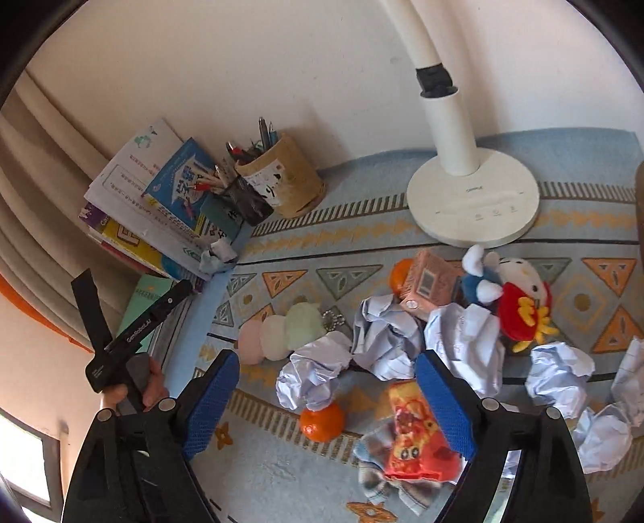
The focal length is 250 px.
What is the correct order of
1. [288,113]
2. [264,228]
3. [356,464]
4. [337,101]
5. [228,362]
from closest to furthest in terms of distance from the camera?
[228,362] < [356,464] < [337,101] < [288,113] < [264,228]

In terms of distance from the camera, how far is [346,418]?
7.65 inches

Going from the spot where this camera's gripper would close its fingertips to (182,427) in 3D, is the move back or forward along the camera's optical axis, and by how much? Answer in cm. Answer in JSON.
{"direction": "back", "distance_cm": 6.8}

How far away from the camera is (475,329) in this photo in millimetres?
124

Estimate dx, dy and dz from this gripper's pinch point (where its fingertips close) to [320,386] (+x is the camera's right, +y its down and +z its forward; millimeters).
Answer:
(-4, 39, 45)

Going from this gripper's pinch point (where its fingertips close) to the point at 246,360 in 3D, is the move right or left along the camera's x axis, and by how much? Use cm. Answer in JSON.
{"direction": "left", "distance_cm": 9.1}

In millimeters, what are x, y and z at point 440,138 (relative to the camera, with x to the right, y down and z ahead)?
(121, -154, 207)

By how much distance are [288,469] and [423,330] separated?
0.598ft

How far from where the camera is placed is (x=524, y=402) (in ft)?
0.405

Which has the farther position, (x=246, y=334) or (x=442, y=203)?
(x=246, y=334)

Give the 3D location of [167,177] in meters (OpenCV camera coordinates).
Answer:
(-0.270, -0.184, 0.332)

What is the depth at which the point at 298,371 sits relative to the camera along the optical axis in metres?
0.171

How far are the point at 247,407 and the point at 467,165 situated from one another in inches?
14.61

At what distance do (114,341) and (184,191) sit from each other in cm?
30.2

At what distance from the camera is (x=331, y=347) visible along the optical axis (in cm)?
18.4

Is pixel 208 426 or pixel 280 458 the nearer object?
pixel 208 426

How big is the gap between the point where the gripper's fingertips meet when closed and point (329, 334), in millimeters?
69

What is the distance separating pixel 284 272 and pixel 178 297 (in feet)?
0.480

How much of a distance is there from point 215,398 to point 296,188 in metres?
0.316

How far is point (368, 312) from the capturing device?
0.622 ft

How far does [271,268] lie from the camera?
35.4 centimetres

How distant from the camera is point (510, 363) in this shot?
14.5 centimetres

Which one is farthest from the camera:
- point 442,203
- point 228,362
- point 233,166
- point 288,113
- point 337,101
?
point 233,166

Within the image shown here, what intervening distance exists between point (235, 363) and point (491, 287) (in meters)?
0.145

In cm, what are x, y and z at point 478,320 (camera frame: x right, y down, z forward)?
(9.1, 2.0, 12.6)

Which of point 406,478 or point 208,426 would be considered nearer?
point 208,426

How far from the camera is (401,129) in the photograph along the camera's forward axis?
0.281m
